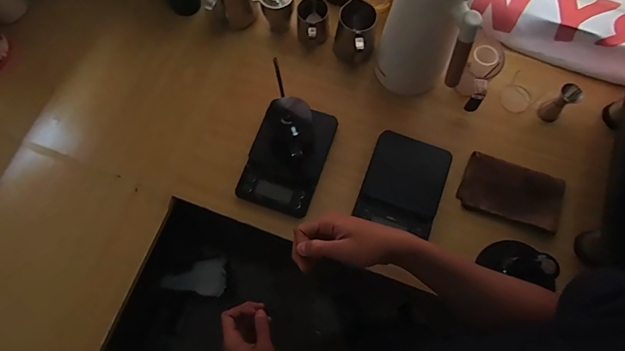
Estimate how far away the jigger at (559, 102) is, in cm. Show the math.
Endpoints: (539, 118), (579, 86)
Real size ≈ 9.0 cm
Size in the image = √((579 - 539)² + (118 - 86)²) = 51 px
Focal length ≈ 380 px
Depth = focal length × real size / size in the image = 380 × 9.0 / 51 = 67.1 cm
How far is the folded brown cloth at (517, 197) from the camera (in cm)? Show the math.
Endpoints: (462, 177), (561, 210)
Real size ≈ 18.0 cm
Size in the image = √((561 - 462)² + (210 - 177)²) = 104 px
Depth = focal length × real size / size in the image = 380 × 18.0 / 104 = 65.8 cm
